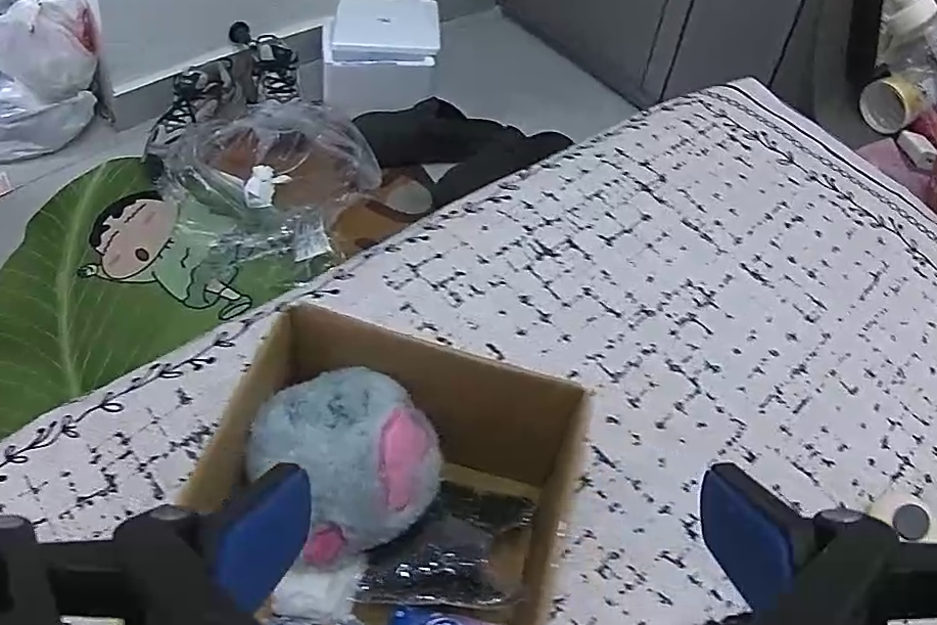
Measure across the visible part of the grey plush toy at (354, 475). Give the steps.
True size ≈ 8.5 cm
Endpoints: (296, 383), (394, 538)
Size in pixels = √((394 - 296)² + (538 - 383)²) = 183 px
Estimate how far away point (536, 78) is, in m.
1.51
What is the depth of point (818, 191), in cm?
59.7
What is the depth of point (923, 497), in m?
0.42
